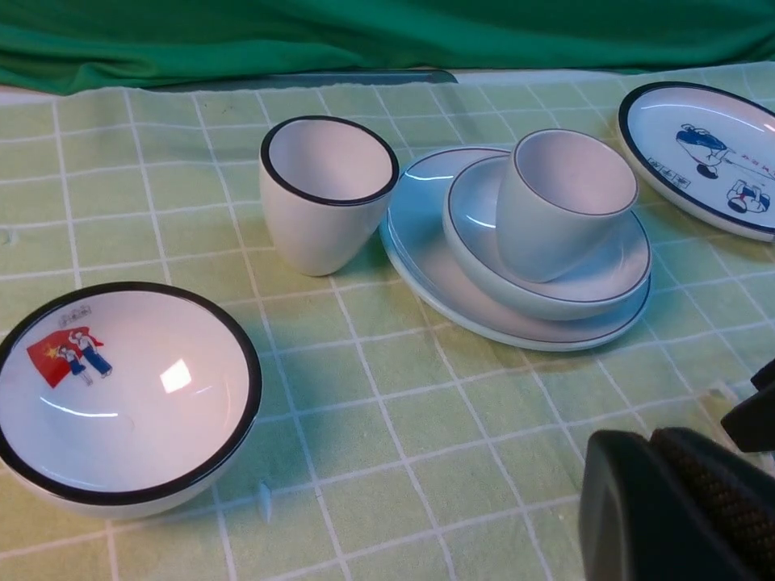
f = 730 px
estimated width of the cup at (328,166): 7.1 cm
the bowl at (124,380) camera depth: 36.3 cm
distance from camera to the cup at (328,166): 43.6 cm
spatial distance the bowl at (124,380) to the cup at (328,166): 17.1 cm
